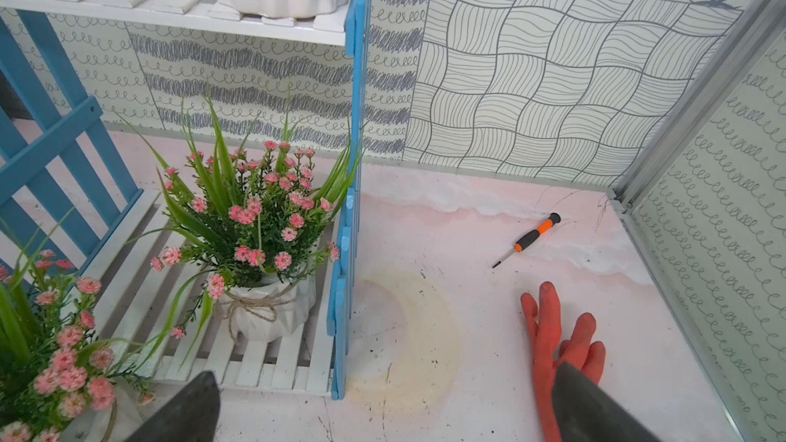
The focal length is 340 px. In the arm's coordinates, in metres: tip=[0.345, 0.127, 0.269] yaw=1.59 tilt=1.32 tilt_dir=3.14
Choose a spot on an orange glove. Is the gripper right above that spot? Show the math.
Orange glove: at (586, 356)
Where the gripper would land: below the picture
Gap right in the picture ≈ 0.224 m
Gap up in the picture ≈ 0.120 m
Picture right, in the arm's axes = (cos(yaw), sin(yaw)) = (cos(1.59), sin(1.59)) = (-0.019, 1.000)
Picture up, in the arm's axes = (-sin(yaw), cos(yaw)) = (-1.000, -0.019)
Move = gap right × picture right + gap up × picture up = 0.224 × (-0.019, 1.000) + 0.120 × (-1.000, -0.019) = (-0.124, 0.222) m
Goal = tip + move = (0.345, 0.127) + (-0.124, 0.222) = (0.221, 0.349) m
Distance to move = √((-0.124)² + 0.222²) = 0.254 m
Lined up (within 0.02 m)? 0.254 ≥ 0.02, so no
